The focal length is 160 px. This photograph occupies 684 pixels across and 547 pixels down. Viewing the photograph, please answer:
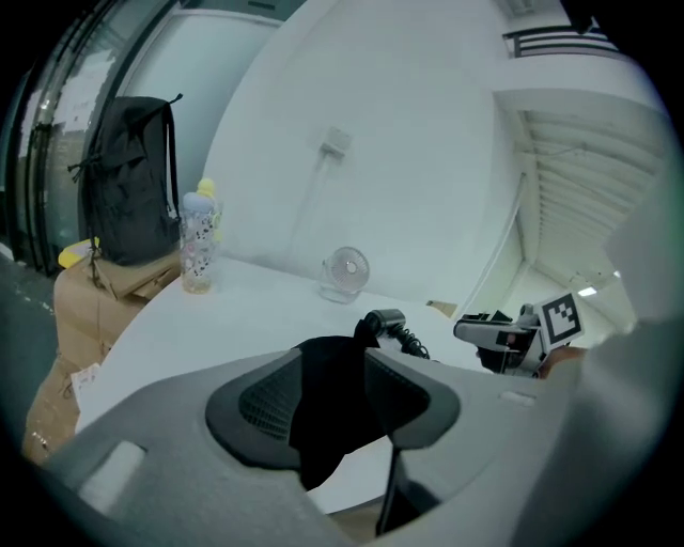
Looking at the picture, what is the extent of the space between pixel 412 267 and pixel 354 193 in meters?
0.55

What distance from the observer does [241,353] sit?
0.24 m

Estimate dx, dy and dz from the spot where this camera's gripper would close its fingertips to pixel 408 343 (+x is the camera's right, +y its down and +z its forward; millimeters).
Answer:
(170, 134, 263)

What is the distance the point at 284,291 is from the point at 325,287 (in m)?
0.13

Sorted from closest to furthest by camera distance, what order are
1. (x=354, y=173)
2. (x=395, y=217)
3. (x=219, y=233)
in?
1. (x=219, y=233)
2. (x=354, y=173)
3. (x=395, y=217)

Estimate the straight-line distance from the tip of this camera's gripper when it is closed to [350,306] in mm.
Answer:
440

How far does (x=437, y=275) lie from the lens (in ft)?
3.41

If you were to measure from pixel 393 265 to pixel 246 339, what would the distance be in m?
0.74

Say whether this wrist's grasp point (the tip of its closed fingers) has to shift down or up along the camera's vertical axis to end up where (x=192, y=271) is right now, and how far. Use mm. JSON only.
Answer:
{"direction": "up", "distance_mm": 50}

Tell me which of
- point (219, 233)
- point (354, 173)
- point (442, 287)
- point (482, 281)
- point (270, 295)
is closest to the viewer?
point (219, 233)

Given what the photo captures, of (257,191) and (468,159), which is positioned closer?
(257,191)

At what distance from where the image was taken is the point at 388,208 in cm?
67.1

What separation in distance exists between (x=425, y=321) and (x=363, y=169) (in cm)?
70.2

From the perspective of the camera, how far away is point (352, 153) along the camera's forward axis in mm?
518

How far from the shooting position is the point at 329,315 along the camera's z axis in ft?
1.48

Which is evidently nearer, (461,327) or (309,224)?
(461,327)

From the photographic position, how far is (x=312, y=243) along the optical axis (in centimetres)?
62.0

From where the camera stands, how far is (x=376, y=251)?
745 millimetres

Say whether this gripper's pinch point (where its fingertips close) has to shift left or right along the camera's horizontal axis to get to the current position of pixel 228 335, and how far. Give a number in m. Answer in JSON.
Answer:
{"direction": "left", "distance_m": 0.215}

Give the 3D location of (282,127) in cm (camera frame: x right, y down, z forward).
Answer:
(-18.2, -46.3, 40.5)

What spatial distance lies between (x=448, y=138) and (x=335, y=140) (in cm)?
65.3

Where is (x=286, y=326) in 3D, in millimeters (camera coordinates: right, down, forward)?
(-119, 128, 347)

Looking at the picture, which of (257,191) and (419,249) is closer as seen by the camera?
(257,191)

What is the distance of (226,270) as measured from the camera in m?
0.43

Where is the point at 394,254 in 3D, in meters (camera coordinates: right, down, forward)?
(0.284, -0.080, 0.796)

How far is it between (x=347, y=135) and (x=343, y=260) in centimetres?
44.2

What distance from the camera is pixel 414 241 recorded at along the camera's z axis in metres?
0.81
